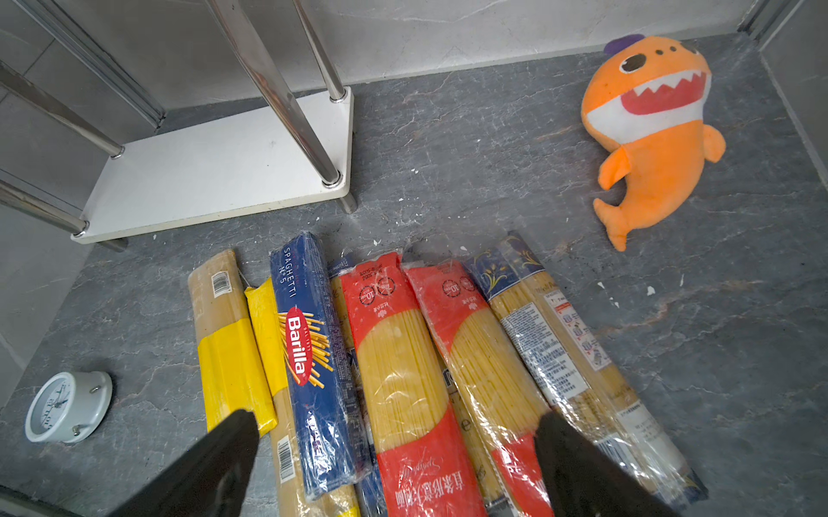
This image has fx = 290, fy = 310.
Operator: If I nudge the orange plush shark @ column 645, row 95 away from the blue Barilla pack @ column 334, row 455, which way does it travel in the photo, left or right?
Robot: Right
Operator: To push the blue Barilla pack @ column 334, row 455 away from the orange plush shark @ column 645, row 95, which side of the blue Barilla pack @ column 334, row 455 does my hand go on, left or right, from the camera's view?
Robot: Right
